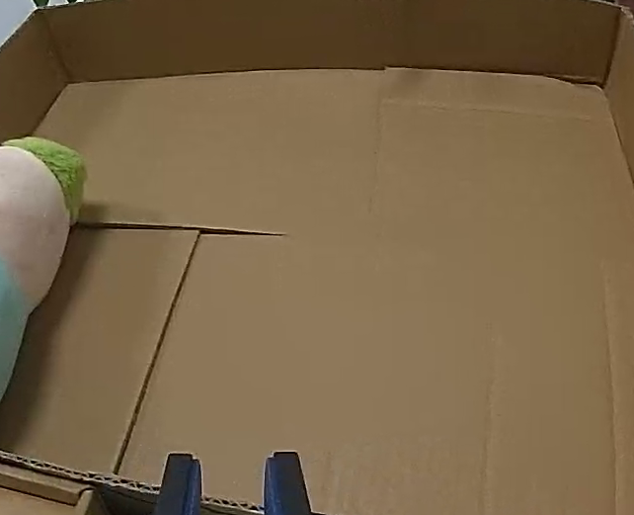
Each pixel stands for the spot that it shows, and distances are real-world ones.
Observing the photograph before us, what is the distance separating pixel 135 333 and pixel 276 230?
0.321 feet

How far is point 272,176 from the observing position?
0.37m

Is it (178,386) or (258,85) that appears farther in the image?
(258,85)

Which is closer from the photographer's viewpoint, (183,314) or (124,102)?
(183,314)

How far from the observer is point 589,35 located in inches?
15.09

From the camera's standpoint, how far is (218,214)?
35.5 centimetres

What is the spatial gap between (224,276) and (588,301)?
0.20 meters

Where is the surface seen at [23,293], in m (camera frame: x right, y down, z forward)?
(-0.144, 0.016, 0.274)

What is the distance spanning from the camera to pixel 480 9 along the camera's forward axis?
389 mm

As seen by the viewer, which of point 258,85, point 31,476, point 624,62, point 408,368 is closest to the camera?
point 31,476

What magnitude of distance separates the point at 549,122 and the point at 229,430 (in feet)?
0.94

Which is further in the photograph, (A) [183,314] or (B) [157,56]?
(B) [157,56]

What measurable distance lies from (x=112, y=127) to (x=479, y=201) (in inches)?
10.30

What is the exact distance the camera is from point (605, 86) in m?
0.40

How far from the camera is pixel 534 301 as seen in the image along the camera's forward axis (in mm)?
300

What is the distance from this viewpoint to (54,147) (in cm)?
31.5

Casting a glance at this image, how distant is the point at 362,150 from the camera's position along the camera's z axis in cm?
38.2

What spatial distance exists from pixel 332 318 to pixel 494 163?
14.9 cm

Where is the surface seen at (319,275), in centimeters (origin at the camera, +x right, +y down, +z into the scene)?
(0.1, 0.9, 32.2)

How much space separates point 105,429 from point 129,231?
0.423ft

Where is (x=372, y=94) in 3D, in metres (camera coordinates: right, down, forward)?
(0.041, -0.114, 0.417)

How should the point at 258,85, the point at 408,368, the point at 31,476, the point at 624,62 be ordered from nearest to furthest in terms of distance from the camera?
the point at 31,476 < the point at 408,368 < the point at 624,62 < the point at 258,85

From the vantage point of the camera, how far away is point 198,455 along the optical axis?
0.26 m
